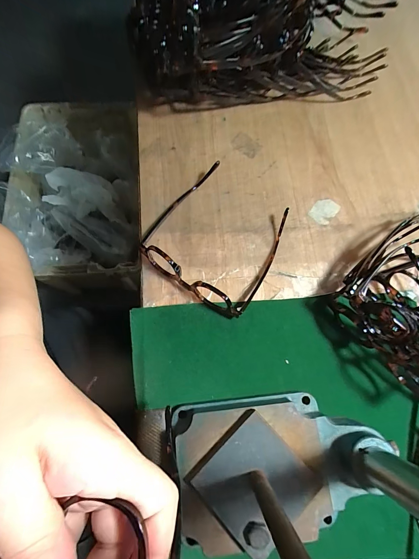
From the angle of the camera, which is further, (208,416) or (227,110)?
(227,110)

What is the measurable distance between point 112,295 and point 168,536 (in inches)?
40.94

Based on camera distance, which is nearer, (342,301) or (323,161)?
(342,301)

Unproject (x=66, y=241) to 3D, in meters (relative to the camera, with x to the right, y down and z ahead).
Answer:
(-0.462, -0.123, 0.887)

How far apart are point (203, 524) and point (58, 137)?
1020 millimetres

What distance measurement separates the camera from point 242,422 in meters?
0.246

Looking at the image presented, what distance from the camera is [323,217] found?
355mm

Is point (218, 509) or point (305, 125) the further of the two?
point (305, 125)

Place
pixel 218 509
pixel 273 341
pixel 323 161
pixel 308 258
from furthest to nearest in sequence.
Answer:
pixel 323 161 > pixel 308 258 > pixel 273 341 > pixel 218 509

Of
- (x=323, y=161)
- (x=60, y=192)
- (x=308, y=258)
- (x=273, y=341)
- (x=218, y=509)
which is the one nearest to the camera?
(x=218, y=509)

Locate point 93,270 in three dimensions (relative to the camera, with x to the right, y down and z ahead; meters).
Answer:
(-0.335, -0.026, 0.793)

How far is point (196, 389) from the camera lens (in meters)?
0.288

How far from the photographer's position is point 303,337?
12.09 inches

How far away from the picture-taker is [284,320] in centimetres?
31.1

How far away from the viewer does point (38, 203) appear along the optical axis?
896mm

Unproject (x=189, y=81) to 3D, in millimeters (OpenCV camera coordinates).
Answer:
(-26, -255, 354)

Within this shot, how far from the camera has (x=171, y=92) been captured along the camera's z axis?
0.387 meters

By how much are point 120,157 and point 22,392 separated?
3.147 feet

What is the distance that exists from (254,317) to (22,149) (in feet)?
2.995

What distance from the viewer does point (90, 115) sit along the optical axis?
836 mm

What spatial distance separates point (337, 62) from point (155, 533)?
22.91 inches

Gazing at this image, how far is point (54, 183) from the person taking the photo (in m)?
0.830

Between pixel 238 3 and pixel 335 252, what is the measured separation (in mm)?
376
